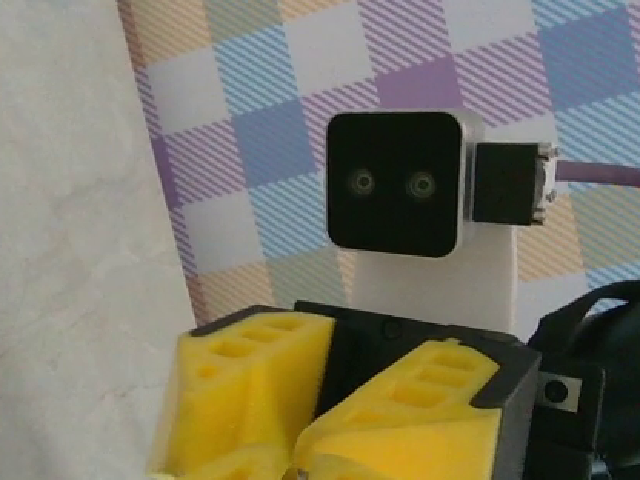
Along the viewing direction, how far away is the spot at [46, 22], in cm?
51 centimetres

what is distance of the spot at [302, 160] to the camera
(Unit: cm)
72 centimetres

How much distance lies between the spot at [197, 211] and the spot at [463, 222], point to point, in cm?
61 centimetres

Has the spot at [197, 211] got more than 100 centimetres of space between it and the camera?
no

